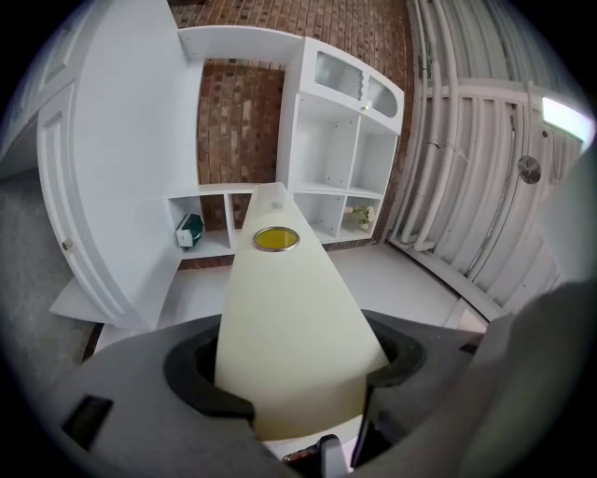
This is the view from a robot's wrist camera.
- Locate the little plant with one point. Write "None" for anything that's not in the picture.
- (x=359, y=216)
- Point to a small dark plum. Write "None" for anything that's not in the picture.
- None
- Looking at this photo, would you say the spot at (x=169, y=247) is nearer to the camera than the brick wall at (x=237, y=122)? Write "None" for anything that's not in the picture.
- Yes
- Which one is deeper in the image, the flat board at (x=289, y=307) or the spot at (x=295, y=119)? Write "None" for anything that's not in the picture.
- The spot at (x=295, y=119)
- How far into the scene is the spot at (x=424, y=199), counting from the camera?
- 45.1 in
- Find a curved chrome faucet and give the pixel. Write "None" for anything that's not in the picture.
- None
